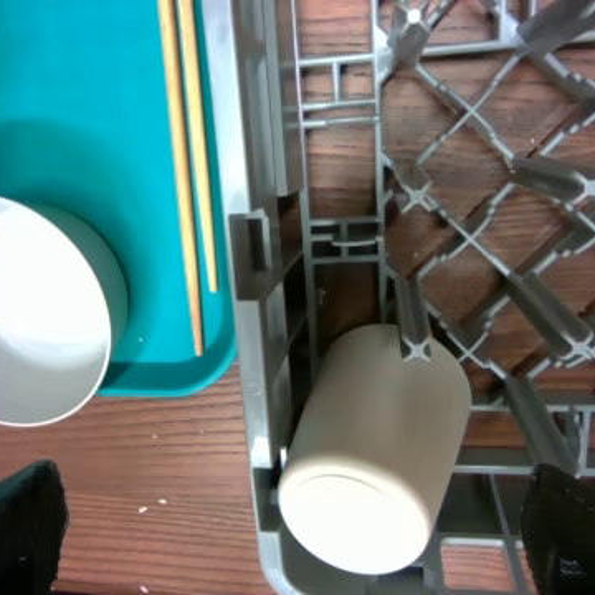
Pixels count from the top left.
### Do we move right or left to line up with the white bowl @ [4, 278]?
left

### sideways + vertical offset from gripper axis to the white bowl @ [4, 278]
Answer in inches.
left 6.4 inches; down 1.8 inches

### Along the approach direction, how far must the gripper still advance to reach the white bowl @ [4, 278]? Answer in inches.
8.1 inches

